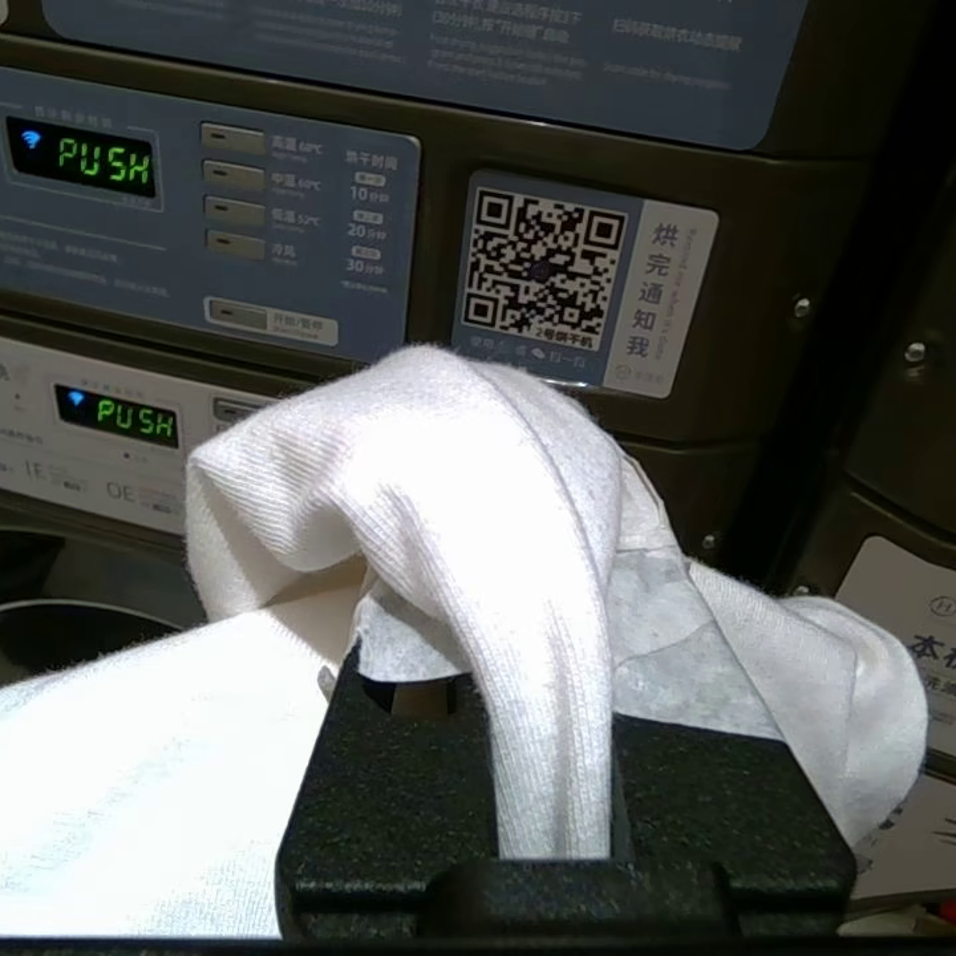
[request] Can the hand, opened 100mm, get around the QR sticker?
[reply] Yes
